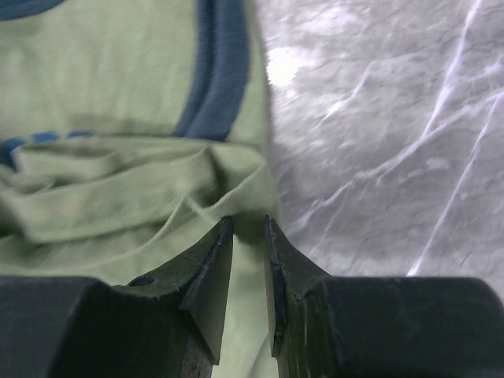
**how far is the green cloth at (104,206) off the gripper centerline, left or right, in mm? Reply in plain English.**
The horizontal offset in the image from the tool tip to the green cloth at (104,206) is 67 millimeters to the left.

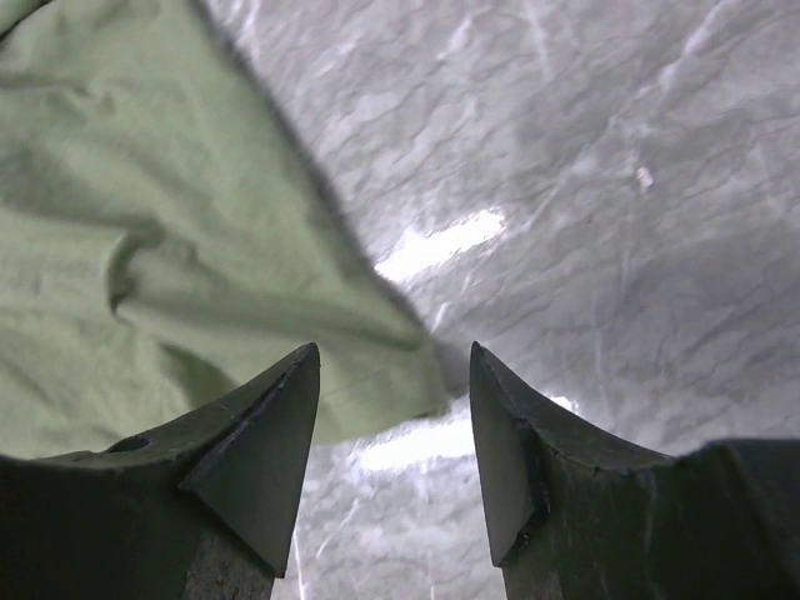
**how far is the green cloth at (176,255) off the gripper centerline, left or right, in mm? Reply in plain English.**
The horizontal offset in the image from the tool tip to the green cloth at (176,255) is 111 millimeters to the left.

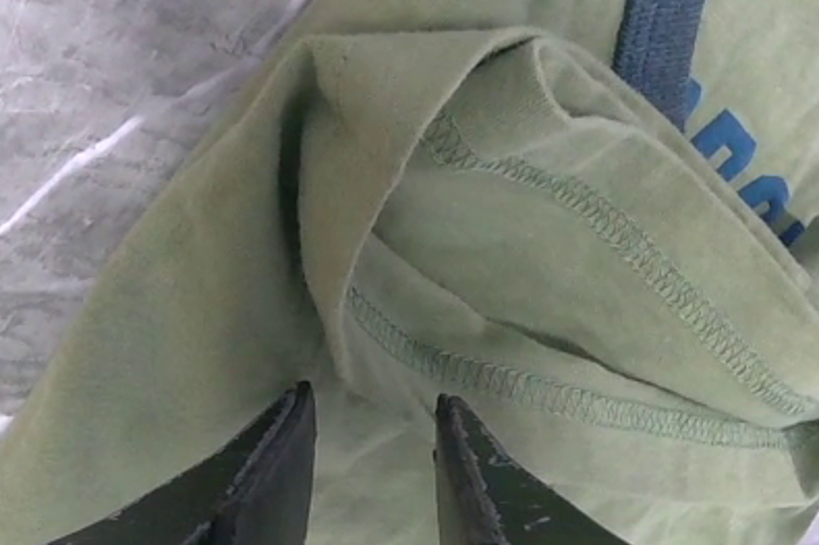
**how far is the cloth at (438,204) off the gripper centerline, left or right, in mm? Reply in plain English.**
The horizontal offset in the image from the tool tip to the cloth at (438,204) is 12 millimeters to the right.

